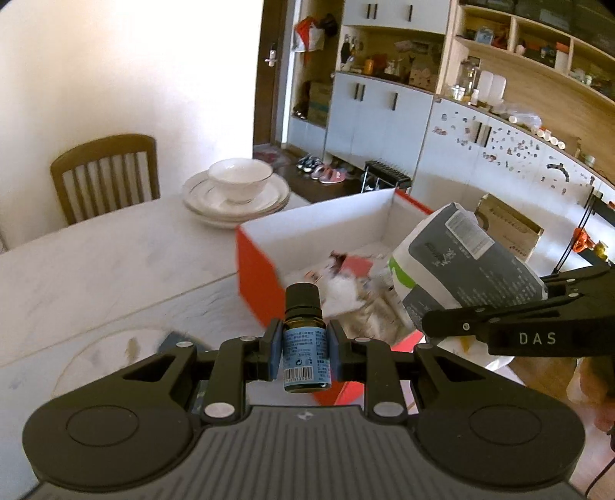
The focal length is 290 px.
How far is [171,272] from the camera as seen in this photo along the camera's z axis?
0.405 meters

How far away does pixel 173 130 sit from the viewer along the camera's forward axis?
1052 millimetres

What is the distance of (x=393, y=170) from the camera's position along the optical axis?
2.064m

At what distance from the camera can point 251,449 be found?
47mm

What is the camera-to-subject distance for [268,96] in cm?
282.4

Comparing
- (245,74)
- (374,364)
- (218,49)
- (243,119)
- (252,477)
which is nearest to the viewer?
(252,477)

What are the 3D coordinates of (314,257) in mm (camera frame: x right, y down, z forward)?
(15, 1, 439)

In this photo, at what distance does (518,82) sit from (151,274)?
2253 mm

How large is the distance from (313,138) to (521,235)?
2152mm

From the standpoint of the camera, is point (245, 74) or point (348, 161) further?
point (348, 161)

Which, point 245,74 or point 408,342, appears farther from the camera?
point 245,74

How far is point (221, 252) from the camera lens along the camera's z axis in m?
0.453

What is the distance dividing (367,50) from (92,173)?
2491mm

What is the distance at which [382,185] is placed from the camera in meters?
2.163

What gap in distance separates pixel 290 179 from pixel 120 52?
192.3 cm

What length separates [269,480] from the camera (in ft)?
0.128

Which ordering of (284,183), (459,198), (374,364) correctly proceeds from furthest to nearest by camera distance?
(459,198) > (284,183) > (374,364)

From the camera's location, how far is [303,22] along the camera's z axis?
2.223m

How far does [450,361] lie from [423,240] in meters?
0.117

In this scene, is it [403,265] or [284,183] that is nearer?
[403,265]

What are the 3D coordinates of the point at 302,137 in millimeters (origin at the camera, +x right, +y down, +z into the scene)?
(-23, -1265, 2893)

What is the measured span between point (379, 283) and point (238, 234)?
205 mm

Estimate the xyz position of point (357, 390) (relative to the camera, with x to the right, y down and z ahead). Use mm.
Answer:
(52, 131, 257)
